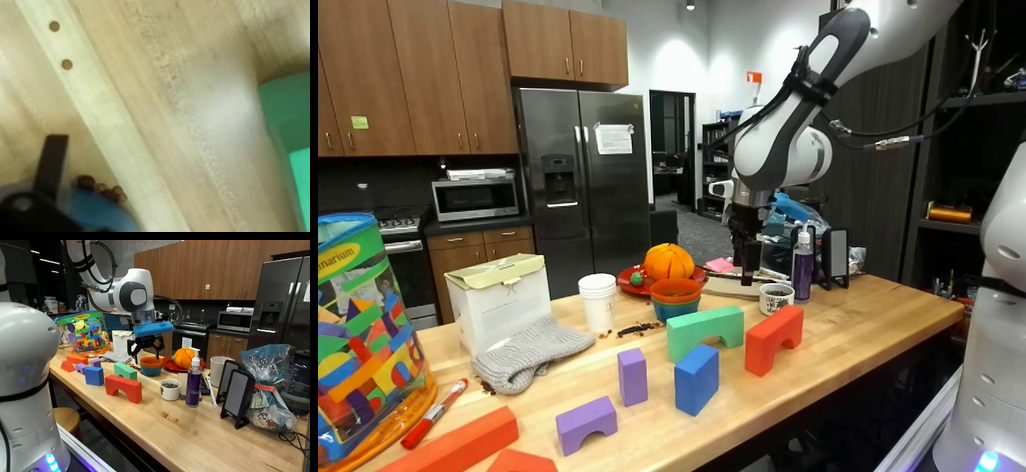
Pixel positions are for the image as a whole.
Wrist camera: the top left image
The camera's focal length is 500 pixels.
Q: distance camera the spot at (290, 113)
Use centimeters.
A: About 24.1 cm from the camera.
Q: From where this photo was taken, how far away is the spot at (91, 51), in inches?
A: About 10.6 in.
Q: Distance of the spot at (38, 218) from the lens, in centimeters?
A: Estimated at 10.7 cm.
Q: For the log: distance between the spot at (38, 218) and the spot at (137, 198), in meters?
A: It's about 0.208 m.
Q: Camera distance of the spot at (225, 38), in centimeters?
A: Depth: 26.5 cm.
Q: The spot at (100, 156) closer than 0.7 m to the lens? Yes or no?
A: Yes
